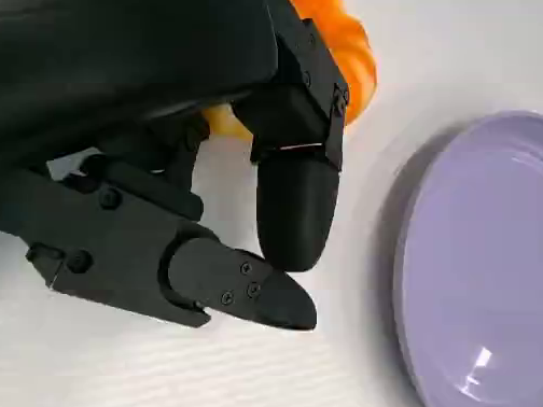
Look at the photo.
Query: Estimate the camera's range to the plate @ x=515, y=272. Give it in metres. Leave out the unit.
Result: 0.255
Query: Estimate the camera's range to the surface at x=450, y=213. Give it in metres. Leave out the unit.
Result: 0.237
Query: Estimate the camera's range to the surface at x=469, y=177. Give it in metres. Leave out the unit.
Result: 0.244
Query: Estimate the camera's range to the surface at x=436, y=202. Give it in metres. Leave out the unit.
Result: 0.233
